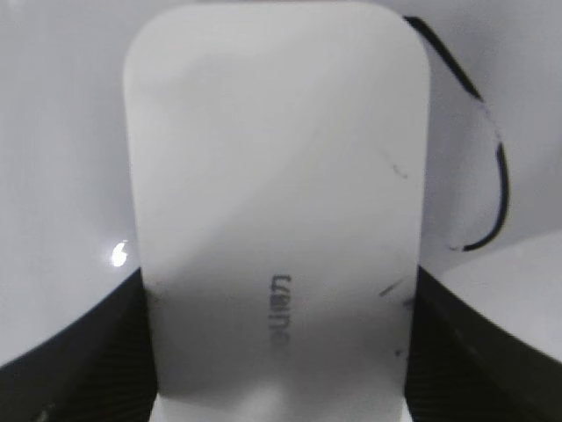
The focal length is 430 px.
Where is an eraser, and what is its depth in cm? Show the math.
Position in the image: (277, 212)
Edges: (135, 211), (421, 211)
Size in the image = 421 - 135 = 286 px
Physical size ~ 6.2 cm
Distance = focal length * physical size / size in the image = 430 * 6.2 / 286 = 9.3 cm
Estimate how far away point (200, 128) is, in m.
0.09
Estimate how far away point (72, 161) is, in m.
0.14
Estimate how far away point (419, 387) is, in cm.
9.7
